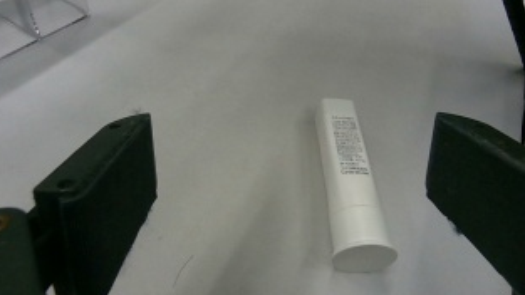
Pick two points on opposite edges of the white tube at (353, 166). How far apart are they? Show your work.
True size: about 8.6 cm
Opposite edges: (345, 102), (366, 270)
Size in pixels = sqrt((366 - 345)^2 + (270 - 102)^2) = 169 px
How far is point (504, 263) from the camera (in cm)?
7.4
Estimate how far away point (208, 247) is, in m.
0.159
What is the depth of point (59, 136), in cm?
18.9
